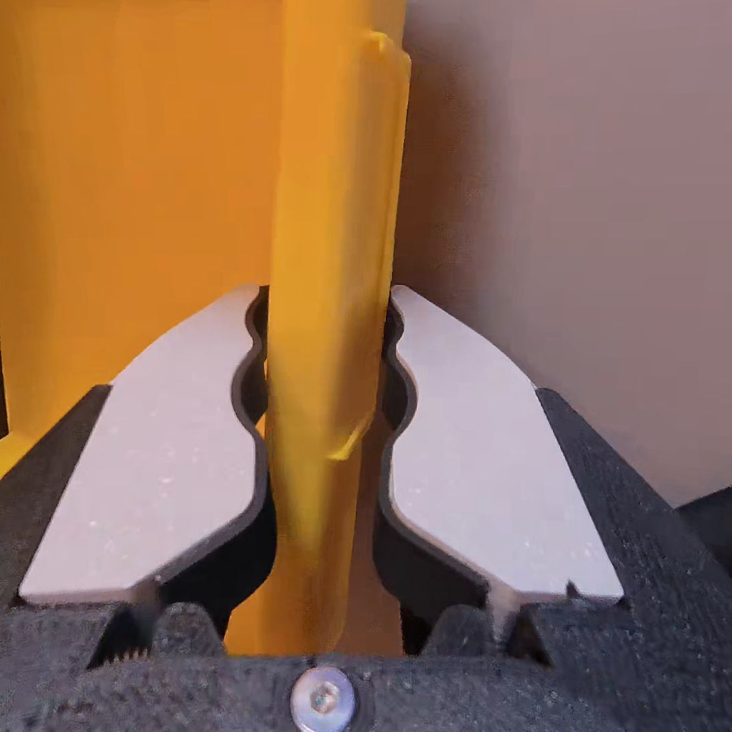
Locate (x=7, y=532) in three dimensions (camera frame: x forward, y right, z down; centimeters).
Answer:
(6.7, -4.6, 2.1)

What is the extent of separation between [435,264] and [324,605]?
0.286 feet

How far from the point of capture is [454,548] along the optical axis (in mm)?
70

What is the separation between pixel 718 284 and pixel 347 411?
87 mm

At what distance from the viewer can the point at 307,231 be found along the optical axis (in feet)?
0.317

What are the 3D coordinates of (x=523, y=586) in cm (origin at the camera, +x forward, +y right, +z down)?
(6.7, 1.8, 2.5)

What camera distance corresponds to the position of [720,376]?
0.430ft

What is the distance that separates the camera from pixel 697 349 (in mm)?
131

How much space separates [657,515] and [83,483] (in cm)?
7.8

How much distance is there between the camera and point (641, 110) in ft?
0.392

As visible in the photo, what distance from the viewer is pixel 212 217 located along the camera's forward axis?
15.4 centimetres

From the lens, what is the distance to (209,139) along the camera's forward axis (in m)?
0.147

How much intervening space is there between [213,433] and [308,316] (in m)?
0.030

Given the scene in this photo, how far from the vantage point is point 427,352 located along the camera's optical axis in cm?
10.4

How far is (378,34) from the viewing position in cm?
8.9

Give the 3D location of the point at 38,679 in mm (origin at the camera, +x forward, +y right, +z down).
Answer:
(55, -33, 31)
